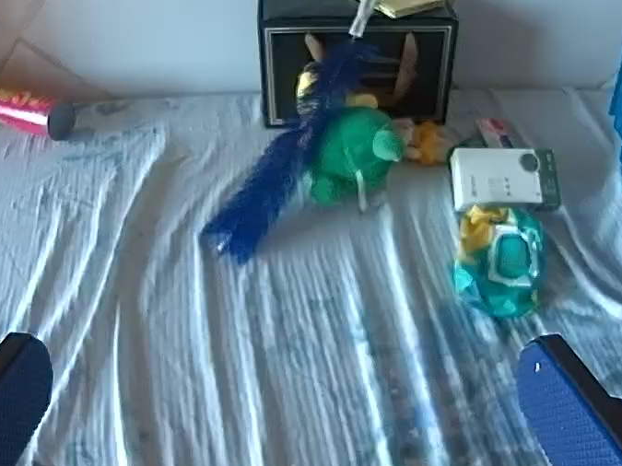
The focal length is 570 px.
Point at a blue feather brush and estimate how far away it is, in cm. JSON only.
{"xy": [279, 180], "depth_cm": 69.1}
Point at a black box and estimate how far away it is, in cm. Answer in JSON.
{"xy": [357, 69], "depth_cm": 73.2}
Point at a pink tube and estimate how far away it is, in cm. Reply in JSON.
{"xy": [17, 110], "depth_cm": 85.1}
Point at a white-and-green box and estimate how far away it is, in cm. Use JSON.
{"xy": [500, 180], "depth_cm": 69.4}
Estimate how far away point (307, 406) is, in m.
0.519
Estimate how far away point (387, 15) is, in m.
0.752
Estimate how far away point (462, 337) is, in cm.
57.0
